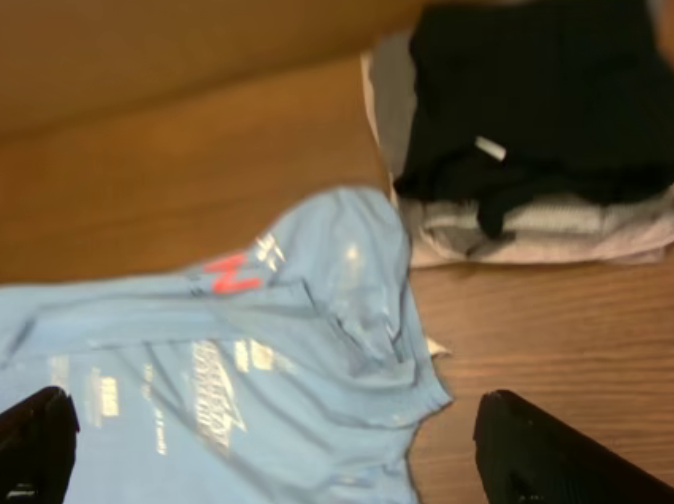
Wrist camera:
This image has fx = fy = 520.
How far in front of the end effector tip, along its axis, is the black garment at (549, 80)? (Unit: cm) 35.8 centimeters
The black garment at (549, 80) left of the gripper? No
